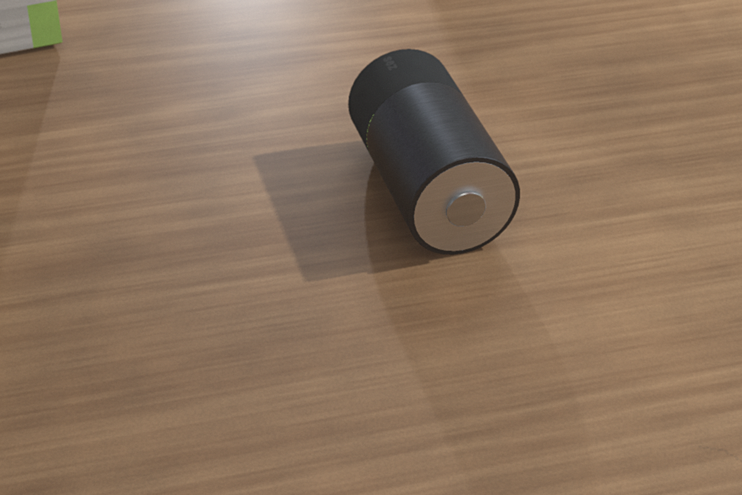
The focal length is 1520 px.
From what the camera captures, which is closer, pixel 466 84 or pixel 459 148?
pixel 459 148

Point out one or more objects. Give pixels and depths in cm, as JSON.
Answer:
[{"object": "battery", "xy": [433, 152], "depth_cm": 41.7}]

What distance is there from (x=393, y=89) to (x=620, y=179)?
0.248 ft

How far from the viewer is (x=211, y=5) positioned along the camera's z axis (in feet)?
1.796

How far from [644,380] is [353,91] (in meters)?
0.130

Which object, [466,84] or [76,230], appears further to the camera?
[466,84]

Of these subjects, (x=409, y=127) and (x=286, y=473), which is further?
(x=409, y=127)

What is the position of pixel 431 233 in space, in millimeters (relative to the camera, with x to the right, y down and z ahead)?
(17, -4, 424)

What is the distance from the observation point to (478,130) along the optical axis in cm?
42.7

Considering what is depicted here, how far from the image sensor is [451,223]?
1.391 ft

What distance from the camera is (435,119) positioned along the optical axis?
1.402 feet

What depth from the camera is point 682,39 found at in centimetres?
52.8

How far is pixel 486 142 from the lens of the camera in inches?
16.64

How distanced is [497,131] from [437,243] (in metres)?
0.070

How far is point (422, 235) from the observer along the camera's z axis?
423mm

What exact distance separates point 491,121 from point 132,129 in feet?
0.375

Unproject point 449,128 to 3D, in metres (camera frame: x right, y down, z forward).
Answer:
(0.022, -0.033, 0.424)

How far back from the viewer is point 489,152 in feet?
1.369
